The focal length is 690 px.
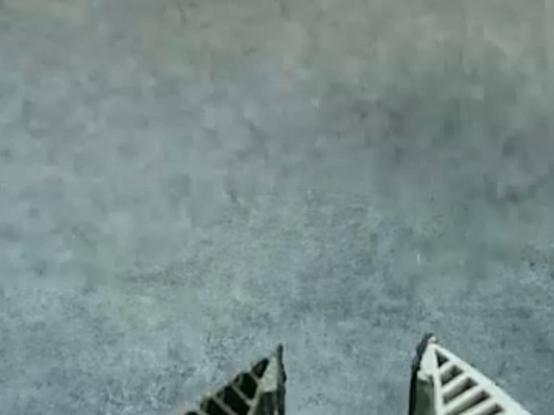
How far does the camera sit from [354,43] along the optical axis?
34.4 cm

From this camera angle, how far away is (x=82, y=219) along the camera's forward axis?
0.959ft

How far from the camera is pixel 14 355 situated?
10.00 inches

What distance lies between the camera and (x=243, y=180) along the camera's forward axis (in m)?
0.295

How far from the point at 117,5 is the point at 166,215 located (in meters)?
0.154

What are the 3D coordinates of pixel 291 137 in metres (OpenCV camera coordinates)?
(0.007, -0.031, 0.307)

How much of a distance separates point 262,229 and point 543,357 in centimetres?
11.6

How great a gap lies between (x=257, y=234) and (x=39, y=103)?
13.7cm

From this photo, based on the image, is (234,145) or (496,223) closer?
(496,223)

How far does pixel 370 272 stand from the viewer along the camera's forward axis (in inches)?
10.10

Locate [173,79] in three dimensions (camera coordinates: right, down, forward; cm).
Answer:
(-4.9, -6.1, 34.2)

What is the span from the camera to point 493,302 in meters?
0.242

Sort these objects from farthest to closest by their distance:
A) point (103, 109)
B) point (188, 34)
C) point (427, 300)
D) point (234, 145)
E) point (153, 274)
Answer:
point (188, 34), point (103, 109), point (234, 145), point (153, 274), point (427, 300)

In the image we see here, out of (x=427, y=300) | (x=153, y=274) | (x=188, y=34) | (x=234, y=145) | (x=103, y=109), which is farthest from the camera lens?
(x=188, y=34)

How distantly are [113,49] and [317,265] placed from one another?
0.172 metres

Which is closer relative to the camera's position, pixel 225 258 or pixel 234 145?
pixel 225 258

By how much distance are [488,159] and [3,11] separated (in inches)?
10.68

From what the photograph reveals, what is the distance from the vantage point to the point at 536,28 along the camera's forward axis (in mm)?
335

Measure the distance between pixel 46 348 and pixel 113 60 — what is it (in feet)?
0.527

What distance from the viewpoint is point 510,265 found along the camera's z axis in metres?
0.250

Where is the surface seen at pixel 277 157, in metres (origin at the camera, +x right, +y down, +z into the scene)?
(0.000, -0.021, 0.301)

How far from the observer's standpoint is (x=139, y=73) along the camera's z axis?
34.9 cm
